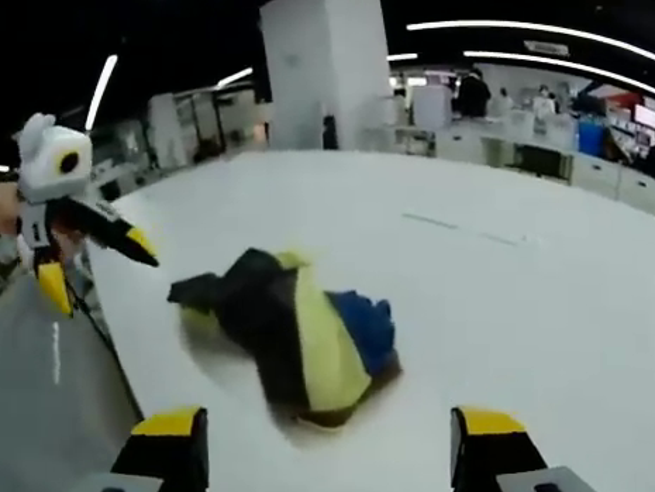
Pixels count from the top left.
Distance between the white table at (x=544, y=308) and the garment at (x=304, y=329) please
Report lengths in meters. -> distance from the white table at (x=544, y=308) to the garment at (x=304, y=329) is roughly 0.305 meters
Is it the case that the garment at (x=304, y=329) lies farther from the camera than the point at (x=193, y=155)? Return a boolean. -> False
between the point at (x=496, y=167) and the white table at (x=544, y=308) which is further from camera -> Between the point at (x=496, y=167) and the white table at (x=544, y=308), the one lying at greater depth is the point at (x=496, y=167).
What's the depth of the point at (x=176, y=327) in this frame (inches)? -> In camera coordinates, the point at (x=176, y=327) has a depth of 14.4 inches.
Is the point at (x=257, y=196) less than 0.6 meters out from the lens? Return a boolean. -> False
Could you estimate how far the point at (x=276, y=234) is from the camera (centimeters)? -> The camera is separated from the point at (x=276, y=234) by 60.0 centimeters.
